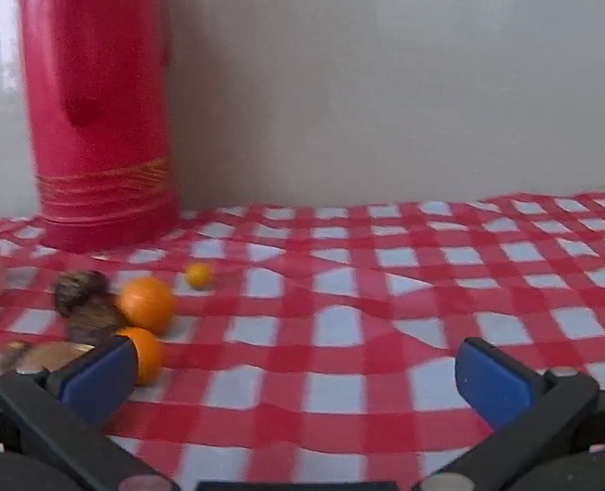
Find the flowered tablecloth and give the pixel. flowered tablecloth not visible
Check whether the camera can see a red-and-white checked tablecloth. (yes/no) yes
